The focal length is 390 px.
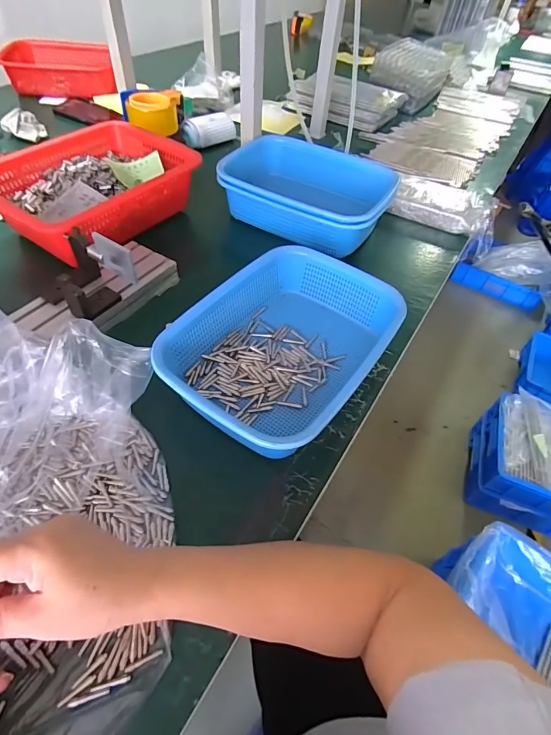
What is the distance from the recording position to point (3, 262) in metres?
0.68

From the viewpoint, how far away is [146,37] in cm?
151.5

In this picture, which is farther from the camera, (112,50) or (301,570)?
(112,50)

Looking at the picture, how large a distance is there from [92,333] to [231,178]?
389 millimetres

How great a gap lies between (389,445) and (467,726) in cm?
105.7

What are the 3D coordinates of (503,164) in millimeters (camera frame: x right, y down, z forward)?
(573, -510, 977)

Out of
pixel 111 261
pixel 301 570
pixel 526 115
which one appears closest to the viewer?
pixel 301 570

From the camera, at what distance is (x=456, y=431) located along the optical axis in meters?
1.31

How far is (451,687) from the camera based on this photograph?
20.9cm

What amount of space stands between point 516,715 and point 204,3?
4.153ft

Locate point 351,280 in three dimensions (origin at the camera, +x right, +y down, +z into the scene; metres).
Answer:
(0.104, -0.118, 0.529)

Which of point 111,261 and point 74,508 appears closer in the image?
point 74,508

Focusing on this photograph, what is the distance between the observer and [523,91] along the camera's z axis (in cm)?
129.6

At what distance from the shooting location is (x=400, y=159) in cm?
82.4

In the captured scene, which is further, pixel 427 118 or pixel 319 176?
pixel 427 118

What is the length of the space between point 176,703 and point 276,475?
0.20 m

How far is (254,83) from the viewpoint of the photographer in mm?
665

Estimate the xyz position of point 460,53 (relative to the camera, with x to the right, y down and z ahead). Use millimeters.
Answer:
(707, -1203, 1488)

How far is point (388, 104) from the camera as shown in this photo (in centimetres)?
99.0

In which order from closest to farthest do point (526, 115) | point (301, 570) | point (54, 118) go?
point (301, 570) → point (54, 118) → point (526, 115)

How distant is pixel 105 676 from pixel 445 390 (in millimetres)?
1344

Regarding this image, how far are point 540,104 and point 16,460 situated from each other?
1725 millimetres

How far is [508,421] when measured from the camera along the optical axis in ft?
3.66
